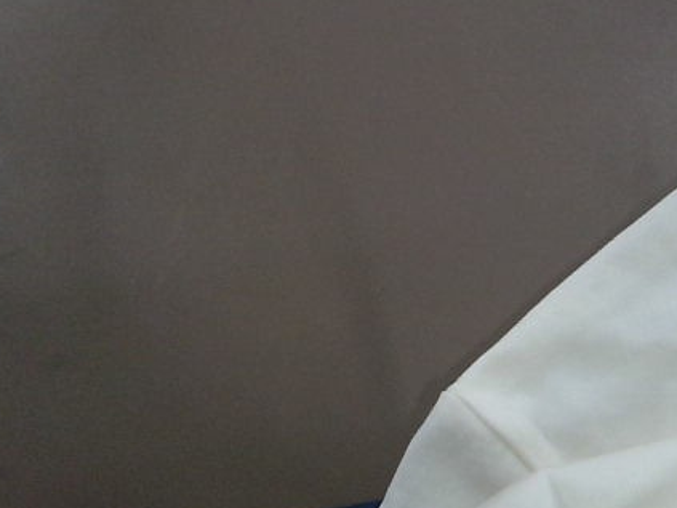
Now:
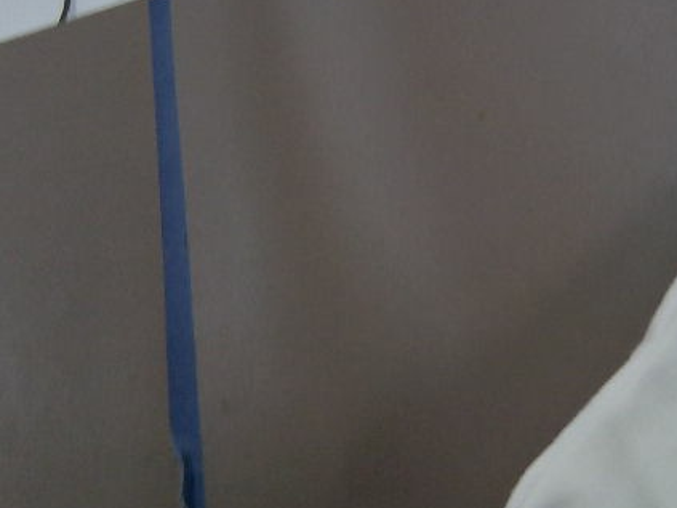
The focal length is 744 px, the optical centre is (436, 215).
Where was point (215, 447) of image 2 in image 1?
out of view
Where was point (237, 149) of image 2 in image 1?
out of view
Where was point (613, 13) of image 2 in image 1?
out of view
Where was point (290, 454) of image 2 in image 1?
[58, 18]
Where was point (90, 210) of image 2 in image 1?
out of view
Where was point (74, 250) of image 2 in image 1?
out of view
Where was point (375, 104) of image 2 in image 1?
out of view
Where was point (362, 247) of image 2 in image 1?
out of view
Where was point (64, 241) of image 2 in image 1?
out of view
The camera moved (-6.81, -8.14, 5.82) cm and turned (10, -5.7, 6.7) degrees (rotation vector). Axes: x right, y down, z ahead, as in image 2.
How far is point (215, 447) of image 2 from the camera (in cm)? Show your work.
Same point in image 1: out of view, so can't triangulate
Depth ≈ 23.5 cm
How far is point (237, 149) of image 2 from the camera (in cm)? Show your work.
Same point in image 1: out of view, so can't triangulate
Depth ≈ 28.9 cm
